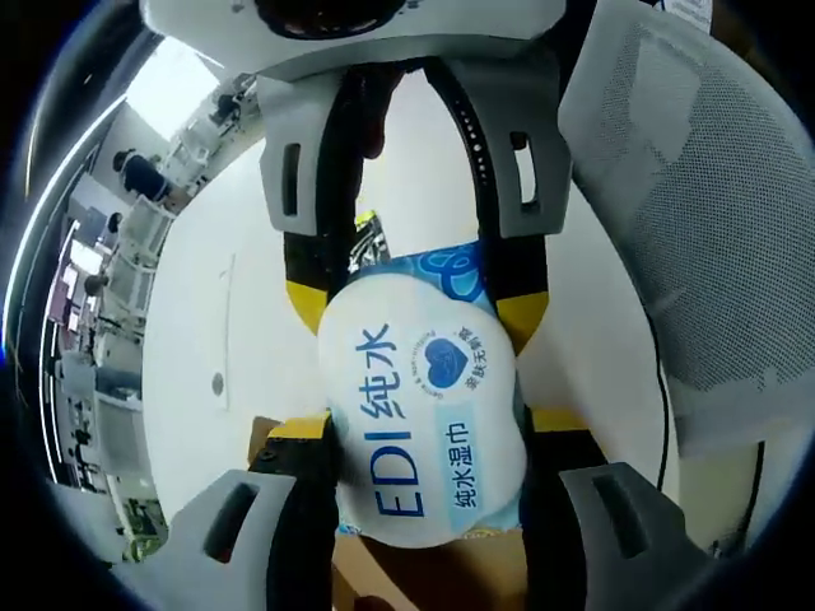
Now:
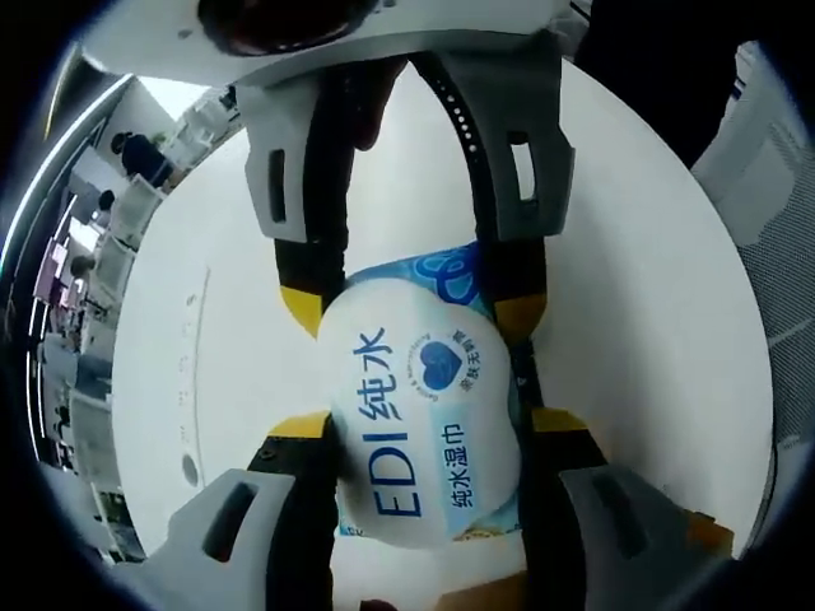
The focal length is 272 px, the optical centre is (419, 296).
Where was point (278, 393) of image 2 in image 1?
[279, 307]
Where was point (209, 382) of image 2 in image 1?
[237, 318]
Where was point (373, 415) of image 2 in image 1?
moved
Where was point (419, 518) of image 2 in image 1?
moved
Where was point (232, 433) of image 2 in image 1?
[250, 341]
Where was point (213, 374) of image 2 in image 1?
[239, 312]
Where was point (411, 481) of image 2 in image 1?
moved
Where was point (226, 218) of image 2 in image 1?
[242, 221]
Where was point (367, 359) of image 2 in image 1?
moved
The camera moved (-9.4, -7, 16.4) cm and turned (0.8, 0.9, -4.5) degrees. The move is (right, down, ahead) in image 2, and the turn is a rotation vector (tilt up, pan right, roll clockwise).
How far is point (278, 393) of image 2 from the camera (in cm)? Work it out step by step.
In image 1: (279, 307)
Lens distortion: too large to triangulate
Depth by eye ≈ 17.8 cm
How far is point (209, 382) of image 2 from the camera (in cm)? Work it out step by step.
In image 1: (237, 318)
Lens distortion: too large to triangulate
Depth by eye ≈ 20.3 cm
